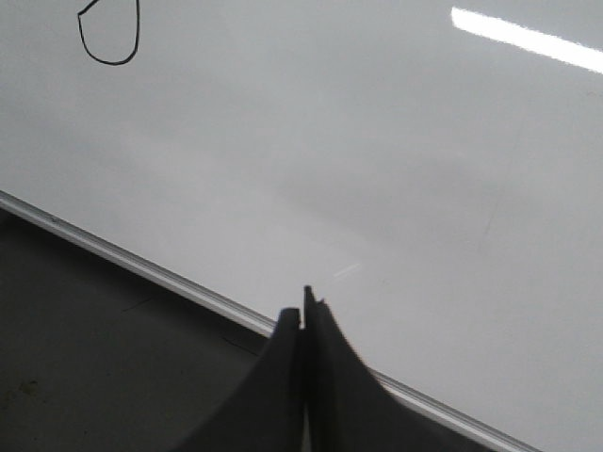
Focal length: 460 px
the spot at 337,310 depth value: 0.378 meters
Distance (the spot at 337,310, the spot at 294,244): 0.065 meters
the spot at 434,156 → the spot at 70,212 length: 0.339 meters
